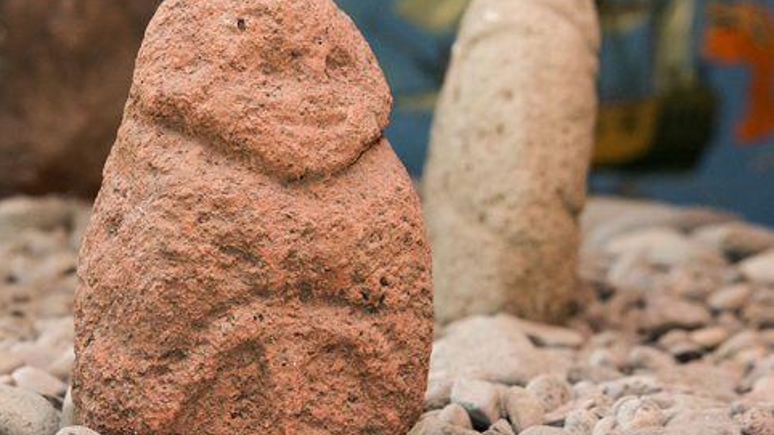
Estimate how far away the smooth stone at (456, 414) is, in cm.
319.7
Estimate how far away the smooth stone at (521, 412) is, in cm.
331.6
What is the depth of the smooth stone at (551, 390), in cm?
354.1
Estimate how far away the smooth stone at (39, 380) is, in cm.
351.2
